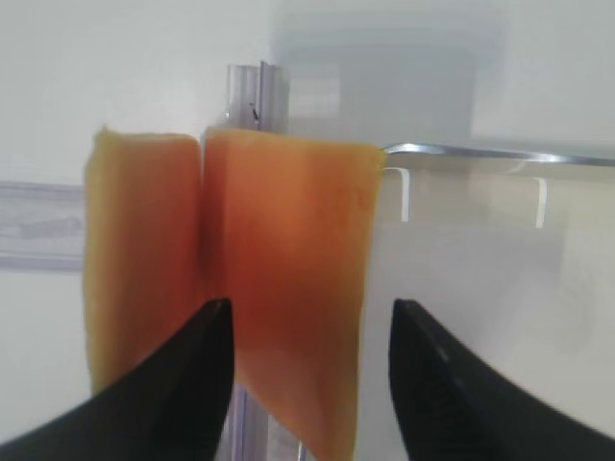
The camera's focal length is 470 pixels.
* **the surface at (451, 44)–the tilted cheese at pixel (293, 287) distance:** 11cm.
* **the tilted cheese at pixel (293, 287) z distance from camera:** 12cm.
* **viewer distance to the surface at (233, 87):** 17cm.
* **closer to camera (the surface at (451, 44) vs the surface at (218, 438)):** The surface at (218, 438).
